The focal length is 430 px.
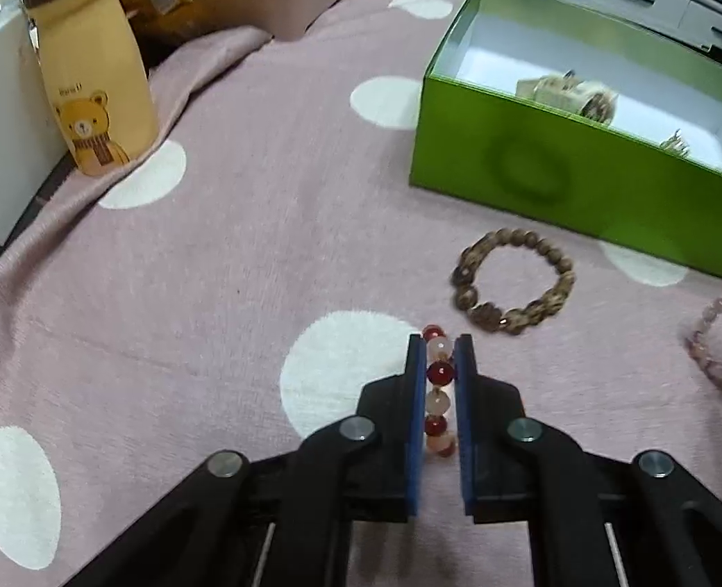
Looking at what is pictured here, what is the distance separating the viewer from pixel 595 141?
0.168m

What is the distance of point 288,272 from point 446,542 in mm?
139

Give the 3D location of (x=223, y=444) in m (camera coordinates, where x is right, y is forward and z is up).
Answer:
(-0.058, 0.162, -0.062)

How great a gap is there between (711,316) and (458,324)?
0.155 metres

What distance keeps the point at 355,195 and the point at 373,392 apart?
155 millimetres

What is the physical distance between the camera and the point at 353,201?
9.10 inches

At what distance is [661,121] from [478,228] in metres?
0.248

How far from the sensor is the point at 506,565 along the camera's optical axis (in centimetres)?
13.6

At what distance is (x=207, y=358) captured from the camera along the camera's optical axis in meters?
0.181

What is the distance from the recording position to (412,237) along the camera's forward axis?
218 millimetres

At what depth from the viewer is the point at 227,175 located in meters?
0.239

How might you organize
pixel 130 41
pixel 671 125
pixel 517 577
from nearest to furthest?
pixel 517 577, pixel 130 41, pixel 671 125

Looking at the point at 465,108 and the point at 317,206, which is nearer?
the point at 465,108

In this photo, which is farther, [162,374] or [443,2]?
[443,2]

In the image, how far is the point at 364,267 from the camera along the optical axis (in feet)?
0.682

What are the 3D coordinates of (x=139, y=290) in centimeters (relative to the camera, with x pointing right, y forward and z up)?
(-11.3, 19.6, -0.2)

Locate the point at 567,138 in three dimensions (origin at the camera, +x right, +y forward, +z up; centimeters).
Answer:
(9.6, 17.4, 7.2)

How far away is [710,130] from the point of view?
0.958 ft

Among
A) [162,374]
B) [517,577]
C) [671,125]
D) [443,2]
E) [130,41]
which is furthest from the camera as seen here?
[443,2]

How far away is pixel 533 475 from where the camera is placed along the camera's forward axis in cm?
6.9

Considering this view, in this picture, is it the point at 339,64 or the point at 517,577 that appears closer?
the point at 517,577

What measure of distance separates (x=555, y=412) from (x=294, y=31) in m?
0.359

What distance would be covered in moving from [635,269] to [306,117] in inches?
9.12
